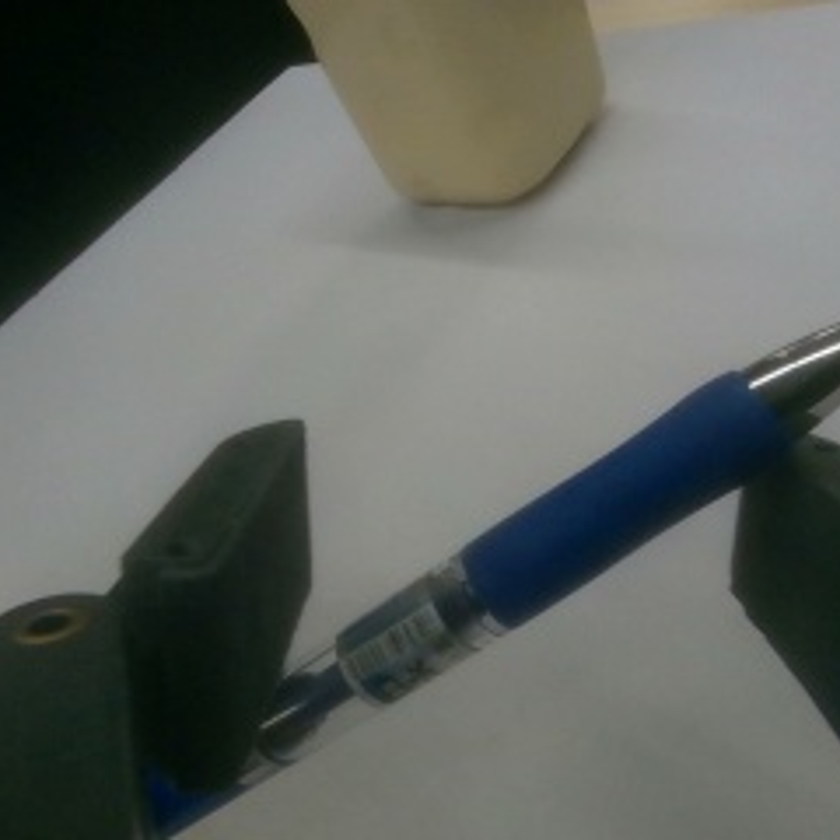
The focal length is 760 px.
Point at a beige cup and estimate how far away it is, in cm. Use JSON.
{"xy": [467, 78], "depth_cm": 26.4}
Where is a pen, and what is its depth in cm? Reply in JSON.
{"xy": [726, 432], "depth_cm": 7.8}
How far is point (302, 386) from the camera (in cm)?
28.8
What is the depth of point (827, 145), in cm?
25.5
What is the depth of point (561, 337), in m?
0.25
